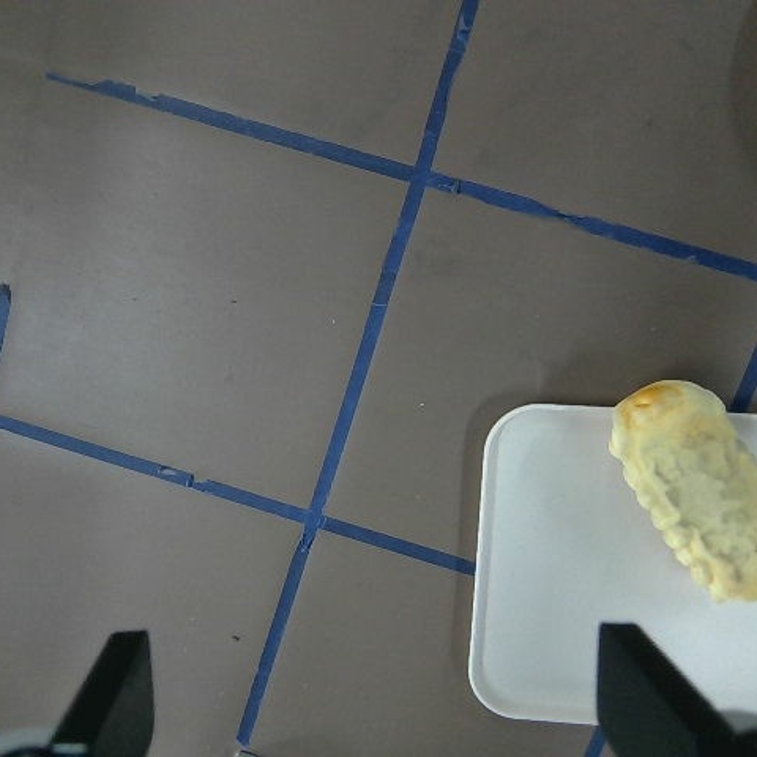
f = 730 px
From the wrist camera view, is the plate at <573, 559> on the gripper's left side? (yes/no)
Answer:
no
So is the bread left of the fingers, or right of them?
Answer:
Should be right.
After going 20 inches forward, am I still short of the plate at <573, 559>? (yes/no)
Answer:
no
By how much should the gripper move forward to bring its tips level with the bread?
Answer:
Close to 10.4 inches.
